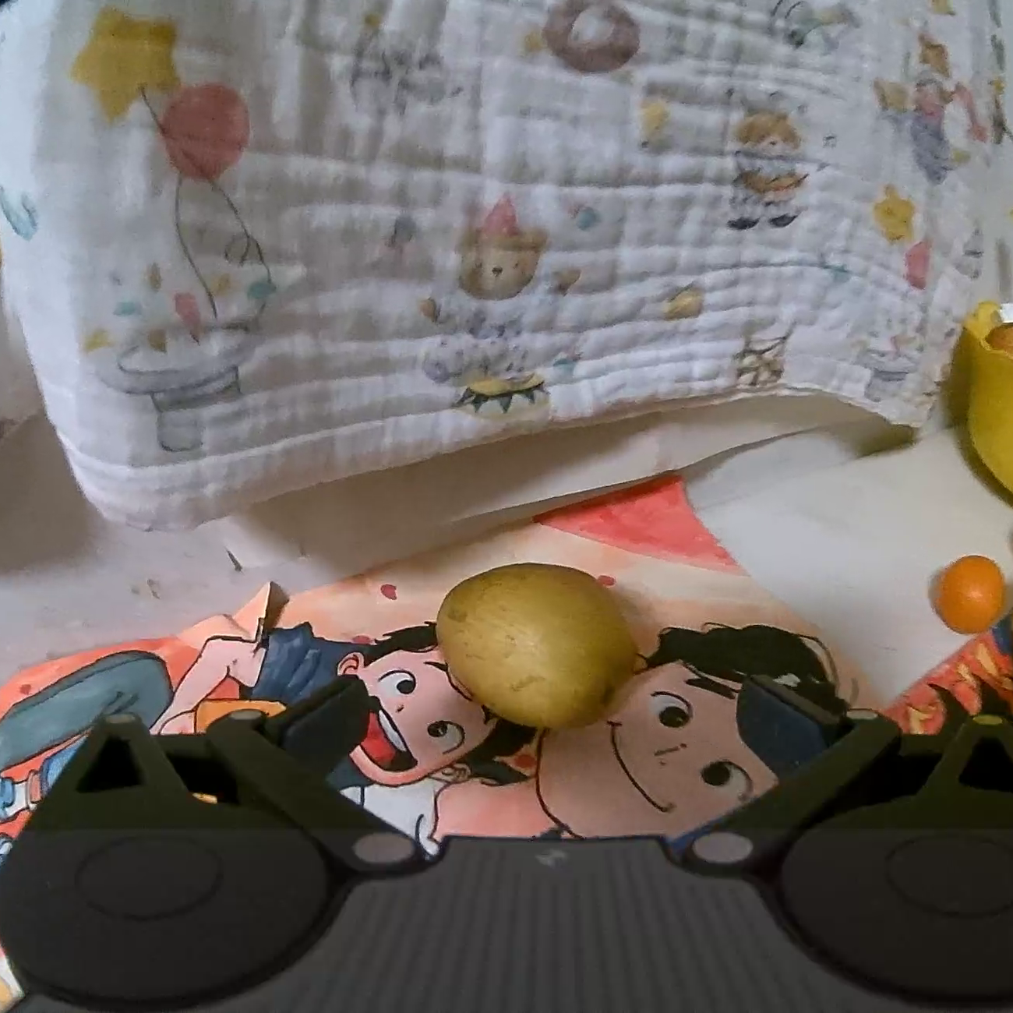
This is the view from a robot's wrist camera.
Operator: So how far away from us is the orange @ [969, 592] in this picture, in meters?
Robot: 0.201 meters
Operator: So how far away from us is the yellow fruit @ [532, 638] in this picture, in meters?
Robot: 0.172 meters
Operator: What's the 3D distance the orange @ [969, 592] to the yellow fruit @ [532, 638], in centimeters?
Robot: 18.8 centimeters
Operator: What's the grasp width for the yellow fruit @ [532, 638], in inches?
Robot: 2.3 inches
